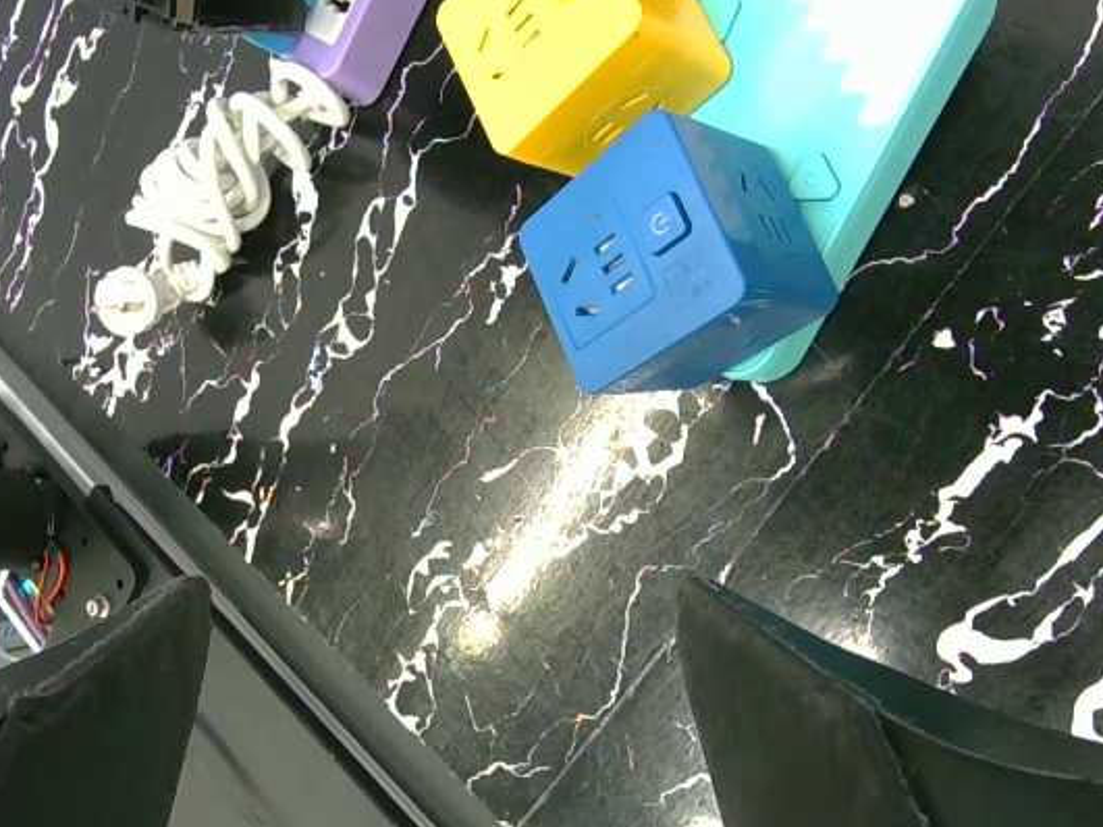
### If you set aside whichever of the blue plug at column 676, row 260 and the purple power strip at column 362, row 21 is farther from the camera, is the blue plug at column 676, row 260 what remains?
yes

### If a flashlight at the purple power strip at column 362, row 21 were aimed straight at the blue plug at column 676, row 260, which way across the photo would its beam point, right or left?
right

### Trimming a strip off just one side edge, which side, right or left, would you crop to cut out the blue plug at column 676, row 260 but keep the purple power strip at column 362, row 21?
right

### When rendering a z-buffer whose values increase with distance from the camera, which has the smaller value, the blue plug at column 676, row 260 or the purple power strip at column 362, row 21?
the blue plug

